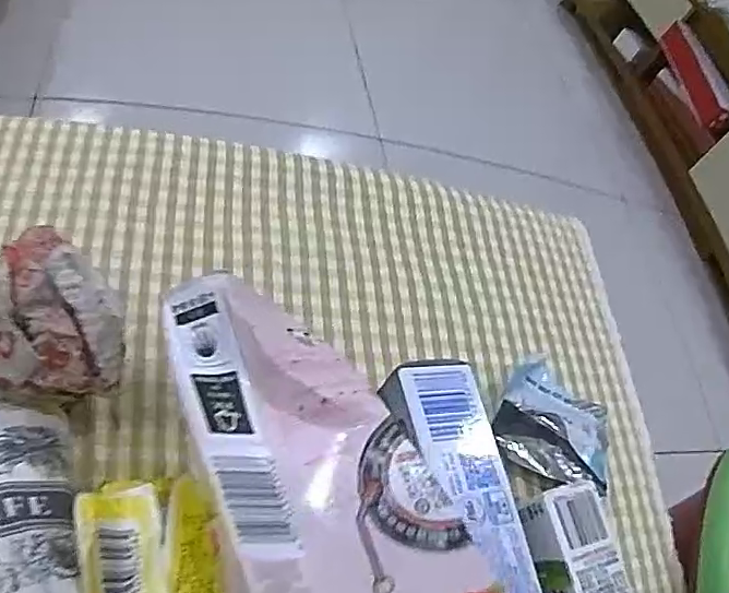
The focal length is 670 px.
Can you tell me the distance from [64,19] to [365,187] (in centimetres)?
99.8

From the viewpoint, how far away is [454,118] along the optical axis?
1320 mm

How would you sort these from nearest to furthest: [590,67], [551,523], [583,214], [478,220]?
1. [551,523]
2. [478,220]
3. [583,214]
4. [590,67]

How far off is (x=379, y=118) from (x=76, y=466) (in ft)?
3.496

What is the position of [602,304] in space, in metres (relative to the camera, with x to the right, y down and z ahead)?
(0.158, 0.001, 0.430)

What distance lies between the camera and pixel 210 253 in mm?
332

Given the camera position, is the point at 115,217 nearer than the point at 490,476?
No

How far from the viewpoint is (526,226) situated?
1.448 ft

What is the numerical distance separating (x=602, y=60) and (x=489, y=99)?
0.677m

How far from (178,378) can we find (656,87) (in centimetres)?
172.6

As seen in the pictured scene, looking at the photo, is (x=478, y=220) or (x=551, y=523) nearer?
(x=551, y=523)

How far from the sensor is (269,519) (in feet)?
0.519

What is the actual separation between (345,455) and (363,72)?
121.9 centimetres

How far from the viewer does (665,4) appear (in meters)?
1.537

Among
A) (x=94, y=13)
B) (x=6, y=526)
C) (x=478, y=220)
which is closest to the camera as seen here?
(x=6, y=526)

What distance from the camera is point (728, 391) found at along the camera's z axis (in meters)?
1.205

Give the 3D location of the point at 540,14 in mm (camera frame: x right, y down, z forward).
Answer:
(521, -871, 1869)

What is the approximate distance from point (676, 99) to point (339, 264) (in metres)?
1.483

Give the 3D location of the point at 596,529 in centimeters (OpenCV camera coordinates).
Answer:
(10.0, 9.6, 26.1)

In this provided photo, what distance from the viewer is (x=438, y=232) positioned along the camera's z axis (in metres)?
0.404

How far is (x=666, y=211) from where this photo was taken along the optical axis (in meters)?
1.477

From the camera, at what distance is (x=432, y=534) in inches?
6.54

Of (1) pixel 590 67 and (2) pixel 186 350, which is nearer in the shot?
(2) pixel 186 350
